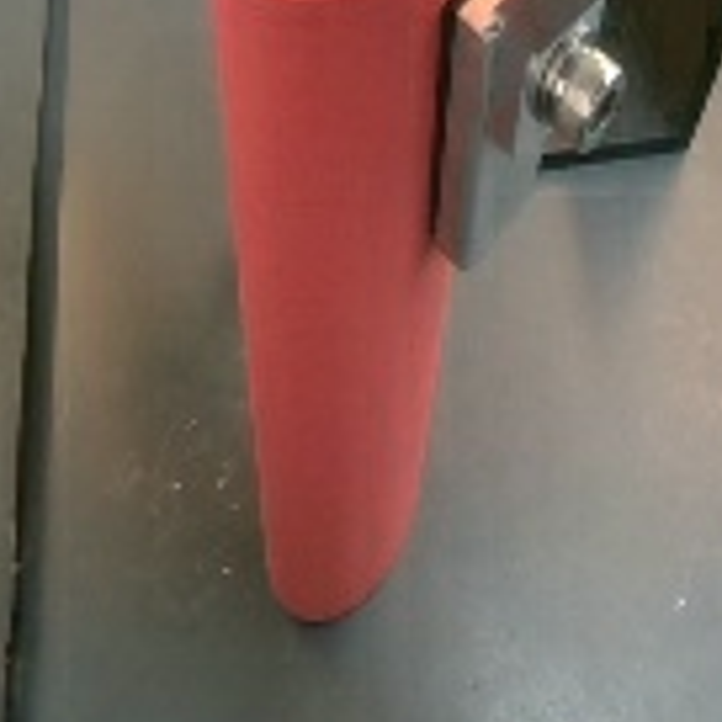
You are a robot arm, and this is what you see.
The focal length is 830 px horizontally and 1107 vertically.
**So how far away from us is pixel [650, 135] in this picture? I need it in cm.**
Looks like 28.7 centimetres.

**Depth-wise, how much farther is pixel [390, 453] than pixel [395, 92]? I need it in cm.**
Approximately 6.4 centimetres.

**what depth is pixel [480, 289] at
I need it in cm.**
Estimated at 26.6 centimetres.

**Which would the camera see as farther away: pixel [193, 294] or pixel [98, 554]?**
Pixel [193, 294], it's more distant.

**Checking: how far is pixel [682, 374] from my camera right now? I need it in cm.**
I'd say 25.5 centimetres.

**What distance separates pixel [682, 374] from pixel [390, 453]? I need it in cm.**
That's roughly 12.1 centimetres.

